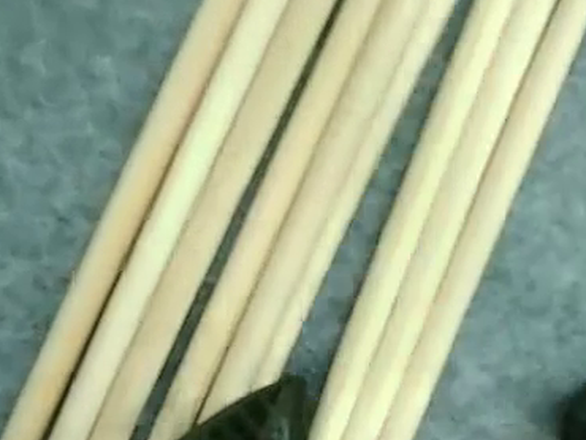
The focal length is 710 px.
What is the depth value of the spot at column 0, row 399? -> Approx. 4.9 inches.
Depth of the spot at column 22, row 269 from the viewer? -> Approx. 4.7 inches.
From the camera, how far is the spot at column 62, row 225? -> Approx. 4.7 inches.
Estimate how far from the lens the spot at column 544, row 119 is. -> Approx. 4.4 inches.
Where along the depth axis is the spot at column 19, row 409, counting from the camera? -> Approx. 4.8 inches.
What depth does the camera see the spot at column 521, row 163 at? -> Approx. 4.4 inches.
